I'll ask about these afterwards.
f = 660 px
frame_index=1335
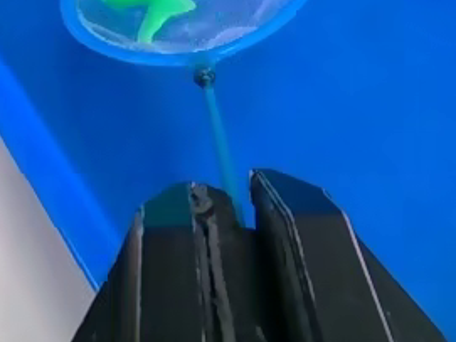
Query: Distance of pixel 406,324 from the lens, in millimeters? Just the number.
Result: 64
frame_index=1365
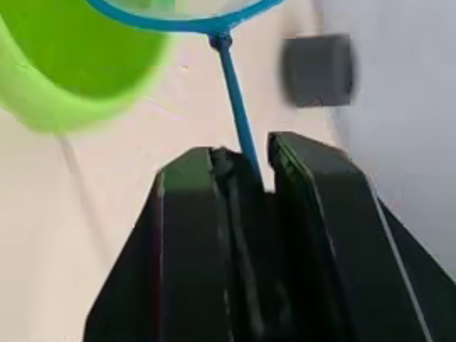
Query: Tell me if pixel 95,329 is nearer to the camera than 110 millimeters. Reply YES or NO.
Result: YES.
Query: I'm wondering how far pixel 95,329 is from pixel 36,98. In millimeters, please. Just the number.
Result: 143
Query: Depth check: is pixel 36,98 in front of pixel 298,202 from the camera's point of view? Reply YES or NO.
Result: NO.
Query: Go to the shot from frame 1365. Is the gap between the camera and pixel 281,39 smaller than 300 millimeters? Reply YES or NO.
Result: NO.
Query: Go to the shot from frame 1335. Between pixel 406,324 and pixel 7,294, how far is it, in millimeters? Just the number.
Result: 166
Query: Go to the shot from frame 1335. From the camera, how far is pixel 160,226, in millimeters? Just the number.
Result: 73
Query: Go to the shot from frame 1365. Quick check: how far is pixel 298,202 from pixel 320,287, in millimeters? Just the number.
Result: 11
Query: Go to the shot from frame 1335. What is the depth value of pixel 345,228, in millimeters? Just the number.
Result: 72
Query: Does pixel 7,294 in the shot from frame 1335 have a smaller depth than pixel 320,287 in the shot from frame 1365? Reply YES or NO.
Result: NO.
